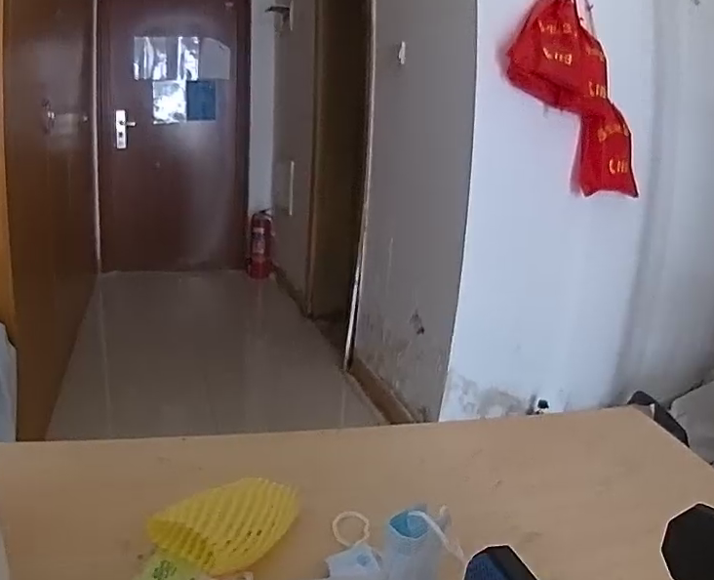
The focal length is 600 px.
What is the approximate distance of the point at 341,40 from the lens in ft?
9.401

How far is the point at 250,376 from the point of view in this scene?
2.483m

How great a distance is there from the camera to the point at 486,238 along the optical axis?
5.711ft

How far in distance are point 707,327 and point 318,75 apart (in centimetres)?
216.3

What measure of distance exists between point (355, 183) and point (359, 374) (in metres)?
1.065

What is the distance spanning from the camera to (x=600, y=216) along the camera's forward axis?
6.093 ft

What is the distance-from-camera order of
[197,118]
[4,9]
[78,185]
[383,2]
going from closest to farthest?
[4,9] < [383,2] < [78,185] < [197,118]

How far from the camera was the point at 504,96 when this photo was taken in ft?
5.382

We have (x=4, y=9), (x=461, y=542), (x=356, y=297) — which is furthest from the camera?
(x=356, y=297)

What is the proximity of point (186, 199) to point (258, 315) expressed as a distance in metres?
1.164

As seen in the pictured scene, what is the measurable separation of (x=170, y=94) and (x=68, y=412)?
2.464m

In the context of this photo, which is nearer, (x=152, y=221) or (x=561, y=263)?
(x=561, y=263)

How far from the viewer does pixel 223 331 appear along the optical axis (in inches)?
117.63

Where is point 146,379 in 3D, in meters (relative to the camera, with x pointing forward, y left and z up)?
(2.343, 0.861, -0.363)

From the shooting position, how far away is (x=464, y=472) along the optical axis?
1.746 feet

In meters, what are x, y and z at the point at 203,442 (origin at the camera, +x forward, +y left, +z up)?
(0.529, 0.140, -0.141)

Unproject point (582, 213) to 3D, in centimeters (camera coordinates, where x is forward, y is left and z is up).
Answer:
(183.1, -73.3, 25.7)

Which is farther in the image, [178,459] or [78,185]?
[78,185]

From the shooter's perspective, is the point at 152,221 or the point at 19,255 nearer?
the point at 19,255

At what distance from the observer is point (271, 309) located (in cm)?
341.7

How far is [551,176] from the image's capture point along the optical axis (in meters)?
1.754

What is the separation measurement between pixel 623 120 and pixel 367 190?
42.84 inches

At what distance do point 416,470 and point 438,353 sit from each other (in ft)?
4.503
